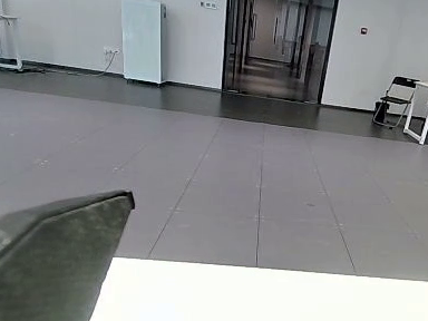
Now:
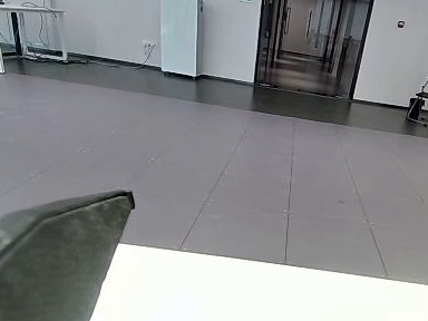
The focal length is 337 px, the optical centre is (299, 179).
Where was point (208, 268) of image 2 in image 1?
[170, 272]
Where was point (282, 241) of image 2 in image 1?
[253, 245]
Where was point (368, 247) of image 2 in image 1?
[338, 248]
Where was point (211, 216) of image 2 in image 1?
[179, 225]
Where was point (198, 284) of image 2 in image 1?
[160, 288]
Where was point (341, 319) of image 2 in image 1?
[301, 313]
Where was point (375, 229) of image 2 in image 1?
[344, 230]
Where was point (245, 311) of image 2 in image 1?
[207, 311]
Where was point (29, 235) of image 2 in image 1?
on the gripper
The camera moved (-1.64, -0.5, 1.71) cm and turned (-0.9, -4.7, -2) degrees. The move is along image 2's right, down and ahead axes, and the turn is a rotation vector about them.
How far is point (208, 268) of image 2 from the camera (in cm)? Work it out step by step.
Match in image 1: (170, 272)
Lens distortion: small
With the camera's turn undone = (170, 272) rotated by (0.9, 4.7, 2) degrees = (198, 260)
Disparity in x = 198 - 208 = -10 px
Pixels from centre = 198 - 299 = -101 px
Depth = (focal length × move right - pixels from centre × move ahead) / disparity = (337 × (-1.64) - (-101) × 1.71) / (-10) = (-552.68 - (-172.71)) / (-10) = -379.97 / (-10) = 38.0 cm
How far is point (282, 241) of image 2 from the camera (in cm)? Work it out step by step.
Match in image 1: (253, 245)
Lens distortion: small
With the camera's turn undone = (253, 245) rotated by (0.9, 4.7, 2) degrees = (279, 238)
Disparity in x = 279 - 282 = -3 px, too small to triangulate
Depth ≈ 155.7 cm
